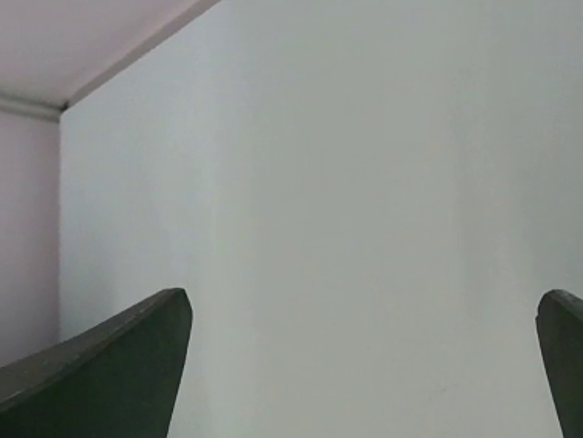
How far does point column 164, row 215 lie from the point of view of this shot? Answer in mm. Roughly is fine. approx. 710 mm
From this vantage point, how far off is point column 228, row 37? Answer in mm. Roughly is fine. approx. 657 mm
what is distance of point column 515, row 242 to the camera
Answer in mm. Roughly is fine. approx. 388 mm
